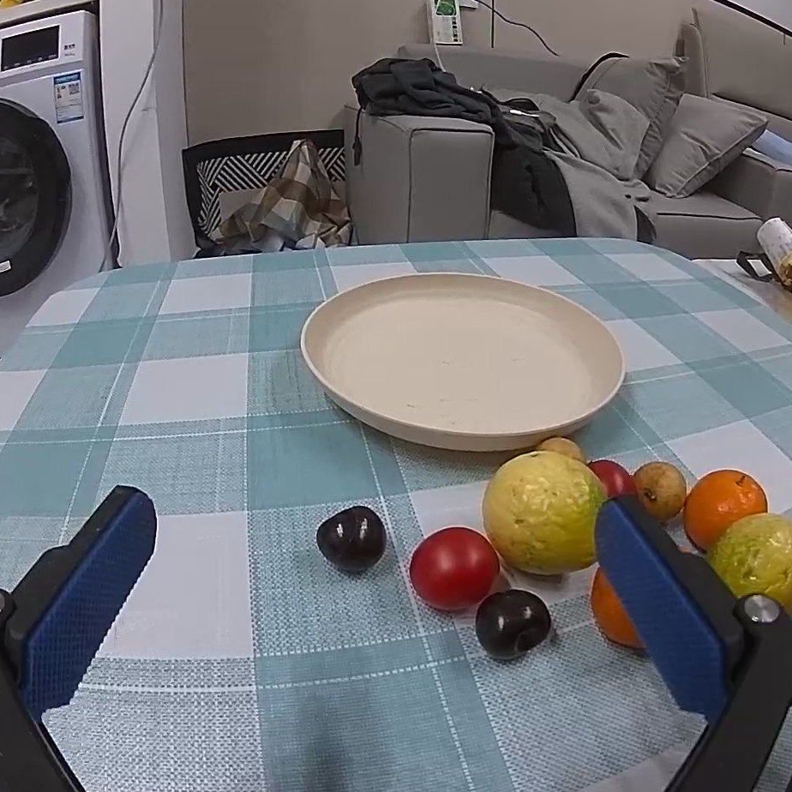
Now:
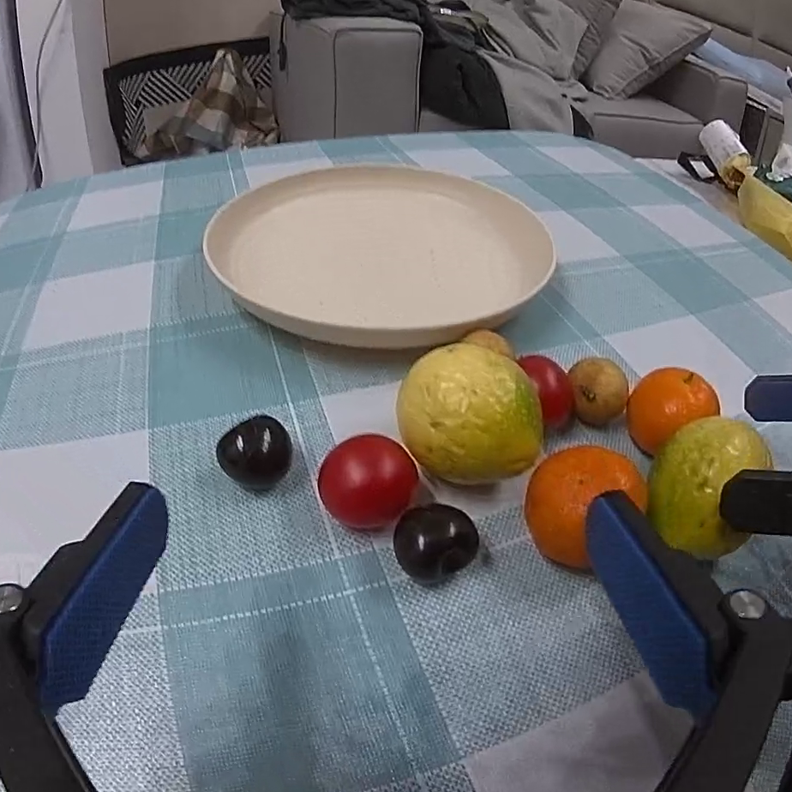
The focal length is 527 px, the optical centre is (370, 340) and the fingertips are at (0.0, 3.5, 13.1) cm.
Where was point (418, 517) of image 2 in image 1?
[498, 601]
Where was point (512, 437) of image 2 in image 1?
[586, 534]
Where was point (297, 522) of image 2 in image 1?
[386, 602]
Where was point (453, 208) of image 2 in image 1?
[531, 318]
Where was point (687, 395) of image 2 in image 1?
[739, 495]
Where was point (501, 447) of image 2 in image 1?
[577, 542]
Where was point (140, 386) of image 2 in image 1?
[238, 470]
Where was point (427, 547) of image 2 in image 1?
[505, 627]
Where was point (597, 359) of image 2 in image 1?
[660, 463]
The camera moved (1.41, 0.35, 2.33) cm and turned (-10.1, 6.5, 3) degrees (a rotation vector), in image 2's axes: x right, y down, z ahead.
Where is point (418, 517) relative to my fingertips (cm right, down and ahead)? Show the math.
Match in image 1: (498, 601)
Lens distortion: too large to triangulate
Depth ≈ 15.0 cm
Right of the camera ≈ 1.4 cm
Down from the camera ≈ 5.3 cm
Offset = (right, down, depth) − fingertips = (1.4, 5.3, 15.0) − (0.0, 3.5, 13.1) = (1.4, 1.8, 1.9) cm
Between the fingers? no
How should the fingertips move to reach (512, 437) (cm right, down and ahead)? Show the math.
Match in image 1: (586, 534)
Lens distortion: too large to triangulate
Depth ≈ 15.6 cm
Right of the camera ≈ 4.3 cm
Down from the camera ≈ 3.0 cm
Offset = (right, down, depth) − fingertips = (4.3, 3.0, 15.6) − (0.0, 3.5, 13.1) = (4.3, -0.5, 2.5) cm
Between the fingers? no
